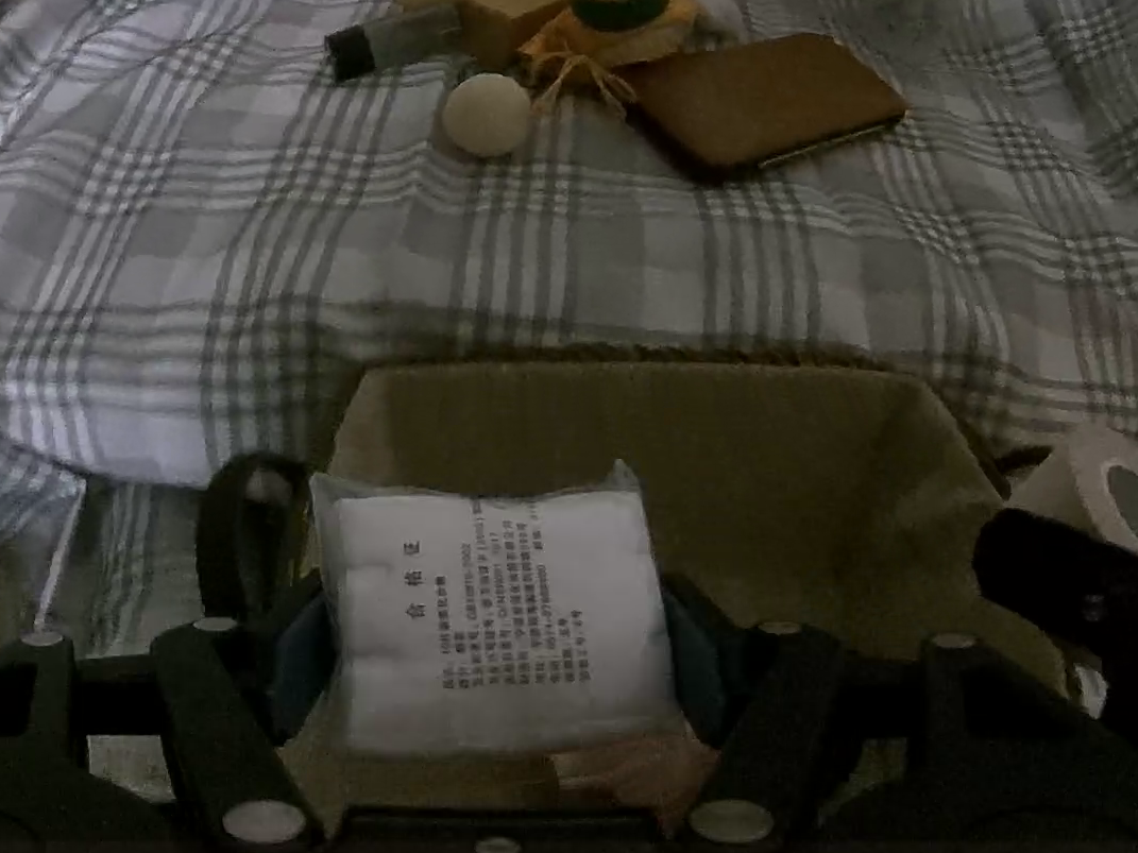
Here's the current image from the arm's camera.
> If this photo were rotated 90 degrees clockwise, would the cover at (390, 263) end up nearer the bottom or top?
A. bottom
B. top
B.
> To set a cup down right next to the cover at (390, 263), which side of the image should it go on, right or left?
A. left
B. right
A.
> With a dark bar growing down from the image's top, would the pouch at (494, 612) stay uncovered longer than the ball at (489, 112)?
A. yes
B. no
A.
